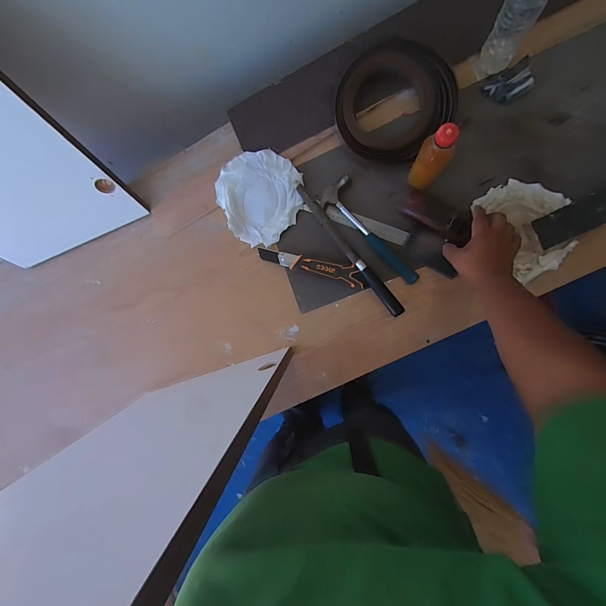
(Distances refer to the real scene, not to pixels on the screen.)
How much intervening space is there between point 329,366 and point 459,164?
47.2 cm

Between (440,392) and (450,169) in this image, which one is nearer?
(450,169)

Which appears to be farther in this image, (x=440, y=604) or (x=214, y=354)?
(x=214, y=354)

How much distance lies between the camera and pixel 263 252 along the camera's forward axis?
64.8cm

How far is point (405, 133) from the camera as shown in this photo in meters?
0.611

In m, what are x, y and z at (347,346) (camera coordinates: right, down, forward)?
(0.090, 0.089, 0.645)

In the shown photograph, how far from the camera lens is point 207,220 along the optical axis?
0.677 meters

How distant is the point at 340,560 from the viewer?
0.744 feet

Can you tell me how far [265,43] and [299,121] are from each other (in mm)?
221

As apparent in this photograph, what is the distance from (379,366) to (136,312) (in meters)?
0.540

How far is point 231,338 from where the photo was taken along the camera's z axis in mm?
679

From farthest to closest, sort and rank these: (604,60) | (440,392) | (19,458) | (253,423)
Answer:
(440,392)
(19,458)
(604,60)
(253,423)

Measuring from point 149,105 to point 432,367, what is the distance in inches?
46.57

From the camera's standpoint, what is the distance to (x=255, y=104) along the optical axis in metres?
0.665

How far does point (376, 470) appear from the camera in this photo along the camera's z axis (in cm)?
43.7

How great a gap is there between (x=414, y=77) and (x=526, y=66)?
18.7 centimetres

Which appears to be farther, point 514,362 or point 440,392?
point 440,392

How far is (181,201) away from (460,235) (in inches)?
22.42

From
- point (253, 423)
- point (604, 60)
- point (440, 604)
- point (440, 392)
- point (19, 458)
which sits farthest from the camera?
point (440, 392)

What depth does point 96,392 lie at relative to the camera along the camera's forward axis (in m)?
0.694

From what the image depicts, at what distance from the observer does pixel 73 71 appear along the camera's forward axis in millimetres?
595

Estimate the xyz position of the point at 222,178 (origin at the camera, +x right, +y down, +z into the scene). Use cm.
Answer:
(-16.7, -25.8, 65.4)

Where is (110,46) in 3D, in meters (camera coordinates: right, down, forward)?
(-0.376, -0.502, 0.619)
